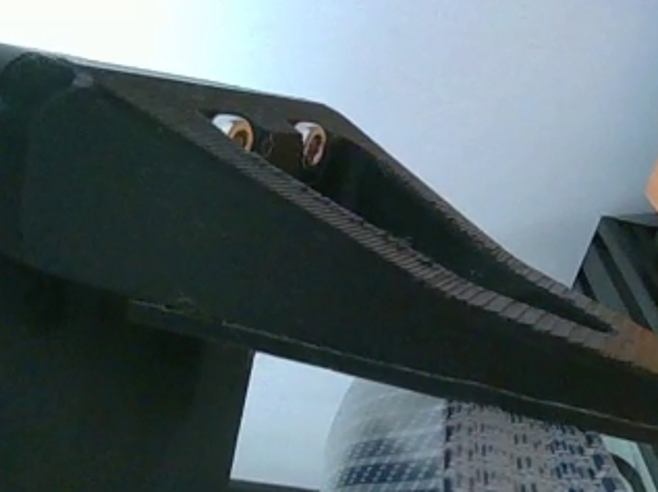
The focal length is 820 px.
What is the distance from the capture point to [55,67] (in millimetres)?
80

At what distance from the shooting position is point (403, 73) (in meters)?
0.468

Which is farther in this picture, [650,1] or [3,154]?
[650,1]

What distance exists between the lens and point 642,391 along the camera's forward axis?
0.081 m

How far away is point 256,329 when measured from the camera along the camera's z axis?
77 mm

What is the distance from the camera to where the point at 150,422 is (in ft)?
0.368

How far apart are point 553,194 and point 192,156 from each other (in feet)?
1.490

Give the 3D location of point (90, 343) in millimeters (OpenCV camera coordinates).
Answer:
(-27, 11, 94)

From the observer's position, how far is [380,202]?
0.392 feet

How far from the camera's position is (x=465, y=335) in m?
0.078

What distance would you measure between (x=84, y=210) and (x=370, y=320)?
28 millimetres

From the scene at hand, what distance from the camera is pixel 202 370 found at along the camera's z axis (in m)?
0.125

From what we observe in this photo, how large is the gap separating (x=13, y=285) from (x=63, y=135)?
1.7cm

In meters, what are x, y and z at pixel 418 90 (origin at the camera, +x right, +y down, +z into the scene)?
(0.052, -0.089, 0.473)

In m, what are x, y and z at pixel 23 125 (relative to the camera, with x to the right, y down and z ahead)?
(-0.027, -0.011, 0.076)

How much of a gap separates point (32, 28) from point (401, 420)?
439 mm

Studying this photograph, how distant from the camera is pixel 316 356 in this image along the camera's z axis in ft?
0.260

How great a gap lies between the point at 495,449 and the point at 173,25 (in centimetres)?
42.4

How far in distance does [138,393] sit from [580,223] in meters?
0.446

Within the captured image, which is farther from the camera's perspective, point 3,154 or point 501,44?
point 501,44

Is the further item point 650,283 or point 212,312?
point 650,283
